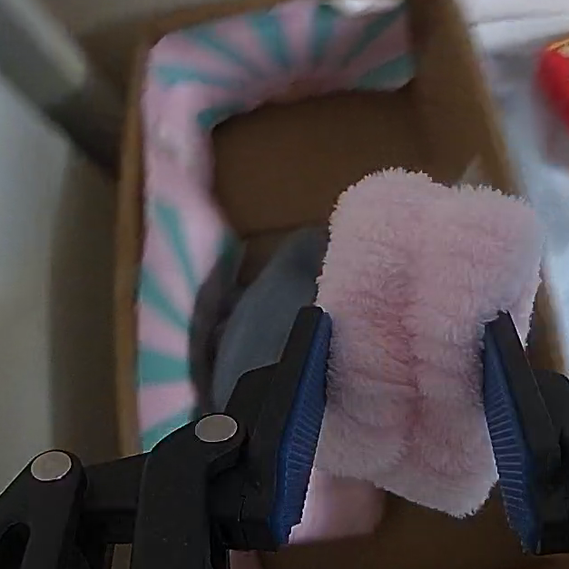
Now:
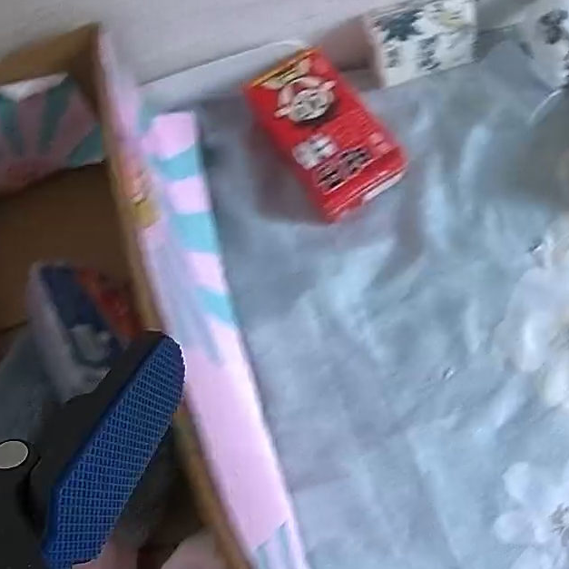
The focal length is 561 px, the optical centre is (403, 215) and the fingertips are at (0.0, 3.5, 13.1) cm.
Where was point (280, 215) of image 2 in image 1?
[562, 166]
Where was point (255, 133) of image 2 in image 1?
[539, 90]
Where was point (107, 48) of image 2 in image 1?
out of view
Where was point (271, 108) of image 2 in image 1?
[568, 71]
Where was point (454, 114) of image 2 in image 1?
out of view
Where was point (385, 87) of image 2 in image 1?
out of view
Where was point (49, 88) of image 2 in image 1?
[384, 10]
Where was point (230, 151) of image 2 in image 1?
[517, 101]
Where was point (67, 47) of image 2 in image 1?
out of view
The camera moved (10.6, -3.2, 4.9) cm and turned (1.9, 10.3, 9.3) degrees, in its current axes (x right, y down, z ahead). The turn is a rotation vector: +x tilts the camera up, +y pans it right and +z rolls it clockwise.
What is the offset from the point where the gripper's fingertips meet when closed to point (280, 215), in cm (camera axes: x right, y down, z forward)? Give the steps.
In image 1: (562, 166)
Lens distortion: small
Without the rotation = (562, 166) rotated by (-1.9, -10.3, -9.3) degrees = (449, 170)
Shift in x = 449 - 280 = 169 px
Pixels from centre = 449 - 403 = 46 px
Depth = (focal length * move right - pixels from centre * move ahead) / shift = (561 * 10.6 - 46 * 4.9) / 169 = (5946.6 - 225.4) / 169 = 5721.2 / 169 = 33.9 cm
Right of the camera: about -7.6 cm
Down from the camera: about 0.0 cm
Offset = (right, down, depth) - fingertips = (-7.6, 0.0, 33.9) - (0.0, 3.5, 13.1) = (-7.6, -3.5, 20.8) cm
Is that point where the fingertips would close? no
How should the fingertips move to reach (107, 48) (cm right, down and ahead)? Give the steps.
In image 1: out of view, so can't triangulate
Depth by eye: about 24.8 cm
Right of the camera: about -15.1 cm
Down from the camera: about -8.5 cm
Offset = (right, down, depth) - fingertips = (-15.1, -8.5, 24.8) - (0.0, 3.5, 13.1) = (-15.1, -12.0, 11.7) cm
Is that point where the fingertips would close? no
